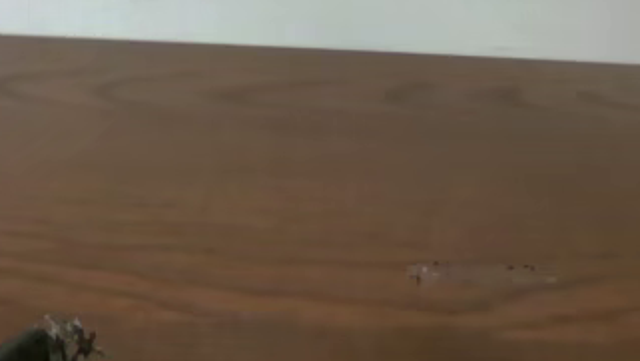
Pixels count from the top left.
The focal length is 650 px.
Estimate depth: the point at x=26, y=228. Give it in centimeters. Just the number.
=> 39.4
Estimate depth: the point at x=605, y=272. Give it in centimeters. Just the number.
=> 35.2
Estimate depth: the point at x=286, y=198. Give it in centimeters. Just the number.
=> 41.7
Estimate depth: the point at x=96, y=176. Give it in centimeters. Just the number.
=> 43.9
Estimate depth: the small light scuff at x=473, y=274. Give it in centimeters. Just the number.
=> 35.4
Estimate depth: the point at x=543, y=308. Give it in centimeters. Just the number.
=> 33.1
